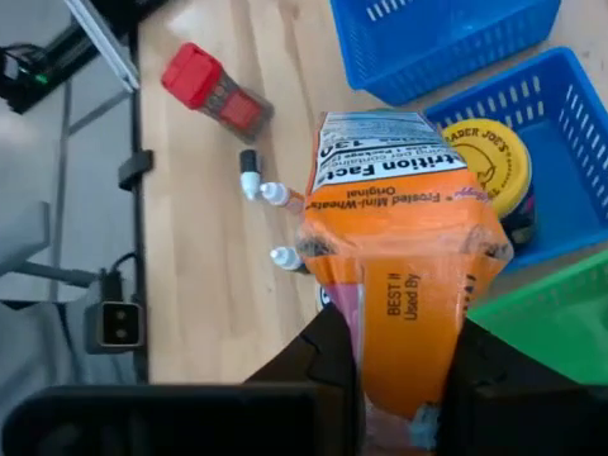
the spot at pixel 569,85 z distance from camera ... 22.3 cm
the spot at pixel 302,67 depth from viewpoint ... 40.5 cm
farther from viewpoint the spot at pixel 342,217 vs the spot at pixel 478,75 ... the spot at pixel 478,75
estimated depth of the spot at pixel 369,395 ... 6.9 cm
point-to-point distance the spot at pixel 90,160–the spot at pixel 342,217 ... 235.7 cm
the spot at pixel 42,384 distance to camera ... 72.6 cm
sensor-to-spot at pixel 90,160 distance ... 214.3 cm
